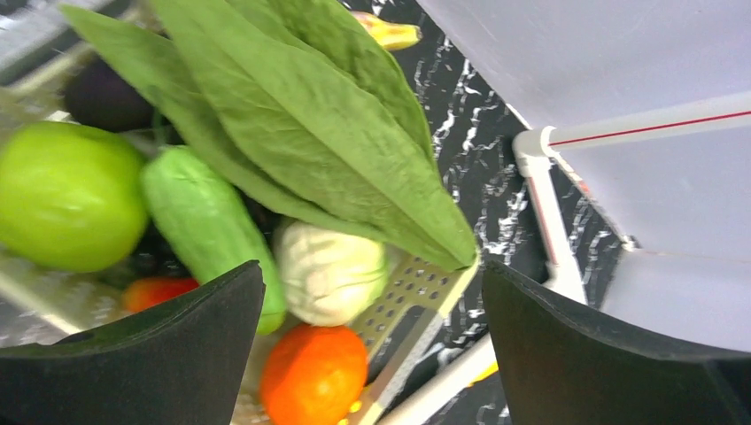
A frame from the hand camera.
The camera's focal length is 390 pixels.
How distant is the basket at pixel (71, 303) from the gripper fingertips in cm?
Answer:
About 16.1 cm.
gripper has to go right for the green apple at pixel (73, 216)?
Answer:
No.
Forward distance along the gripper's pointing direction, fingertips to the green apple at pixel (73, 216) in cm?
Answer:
About 4.0 cm.
